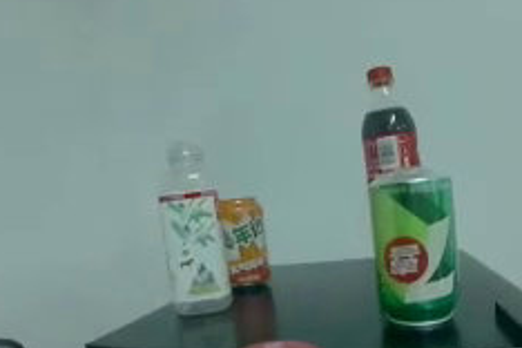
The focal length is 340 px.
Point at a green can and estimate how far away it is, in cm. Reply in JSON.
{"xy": [411, 201], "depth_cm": 22.6}
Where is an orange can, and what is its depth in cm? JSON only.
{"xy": [242, 217], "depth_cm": 40.7}
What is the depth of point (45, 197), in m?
0.776
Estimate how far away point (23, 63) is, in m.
0.726
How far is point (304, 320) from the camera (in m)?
0.280
